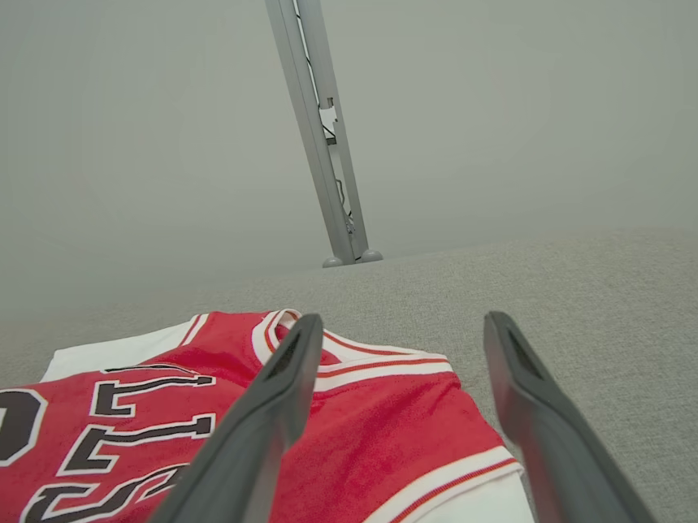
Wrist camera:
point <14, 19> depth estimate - 61.8 cm
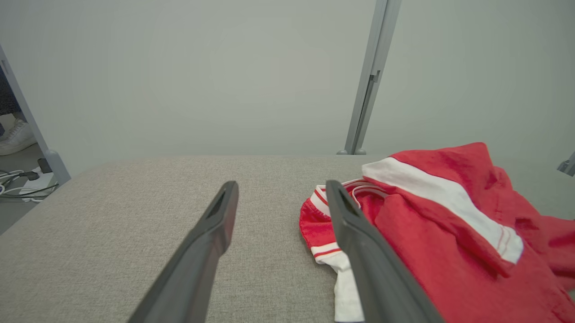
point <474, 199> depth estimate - 21.2 cm
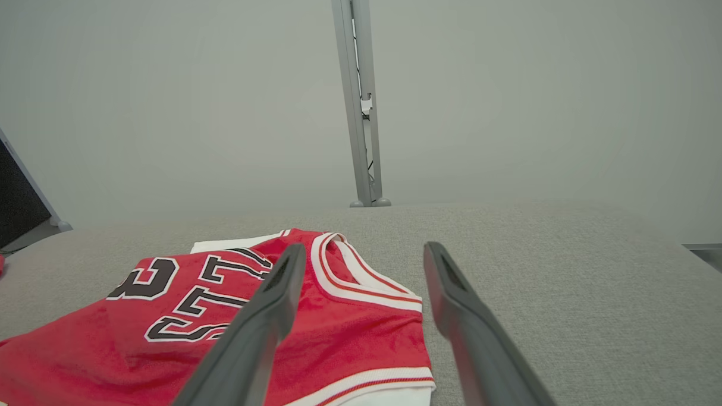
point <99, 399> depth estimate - 20.1 cm
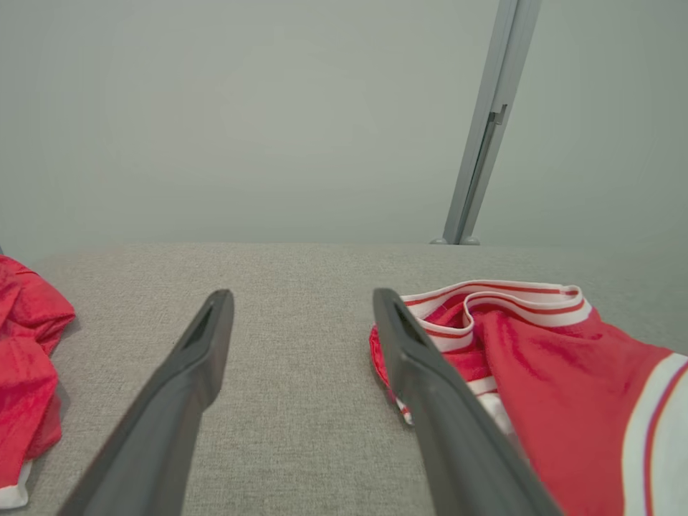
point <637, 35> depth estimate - 62.5 cm
